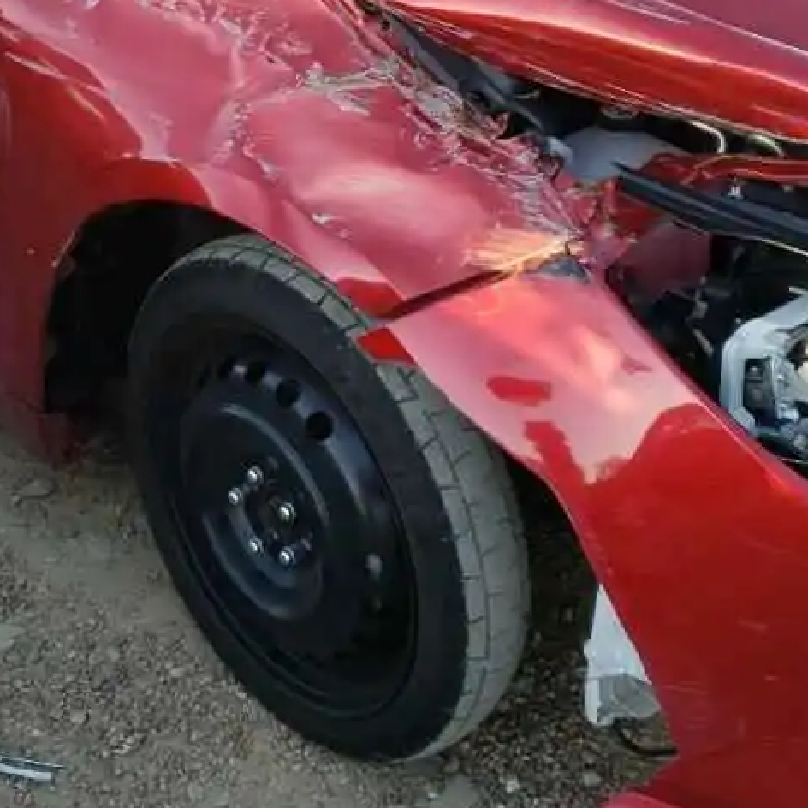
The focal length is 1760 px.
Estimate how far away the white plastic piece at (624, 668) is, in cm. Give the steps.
Edges: (596, 588), (649, 720)
Actual span ≈ 16.1 cm
Apparent span = √((649 - 596)² + (720 - 588)²) = 142 px
Depth = focal length × actual span / apparent span = 1760 × 16.1 / 142 = 199.5 cm
